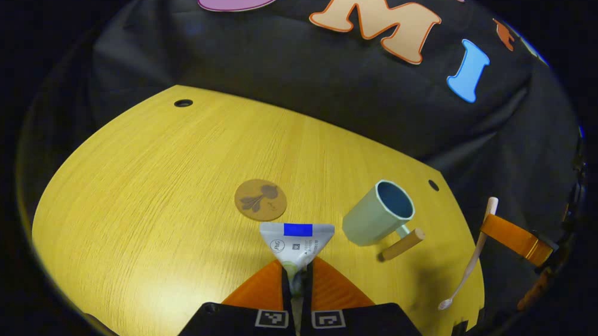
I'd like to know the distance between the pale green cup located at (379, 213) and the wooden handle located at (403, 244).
6.5 cm
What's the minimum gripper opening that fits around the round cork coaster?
8.2 cm
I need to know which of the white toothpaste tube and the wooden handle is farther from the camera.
the wooden handle
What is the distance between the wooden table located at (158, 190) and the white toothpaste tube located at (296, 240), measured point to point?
23.6 cm
